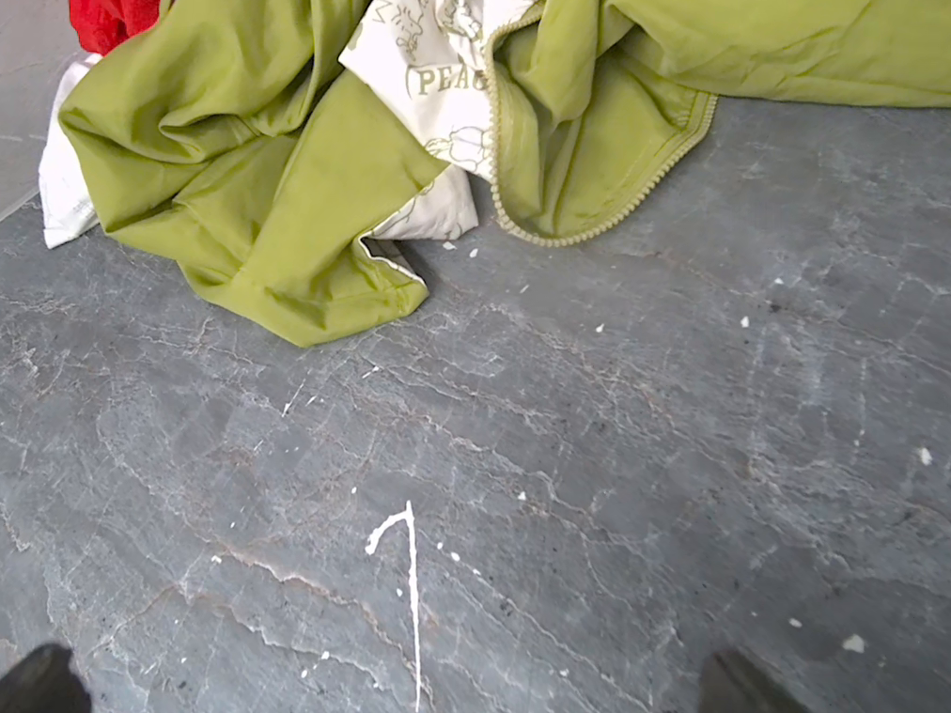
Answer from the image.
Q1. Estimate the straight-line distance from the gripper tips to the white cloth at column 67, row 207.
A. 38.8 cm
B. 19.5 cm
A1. A

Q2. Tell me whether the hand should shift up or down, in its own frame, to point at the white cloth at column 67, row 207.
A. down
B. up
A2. A

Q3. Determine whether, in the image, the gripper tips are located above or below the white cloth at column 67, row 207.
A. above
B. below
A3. B

